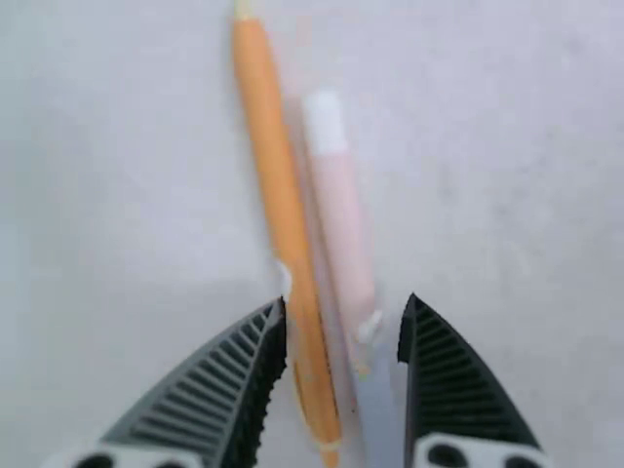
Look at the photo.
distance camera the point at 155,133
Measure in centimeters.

13.9 cm.

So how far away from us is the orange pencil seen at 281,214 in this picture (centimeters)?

13.0 cm.

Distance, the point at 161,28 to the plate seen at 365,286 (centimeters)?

I don't see a plate.

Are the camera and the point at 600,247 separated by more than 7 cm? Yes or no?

Yes.

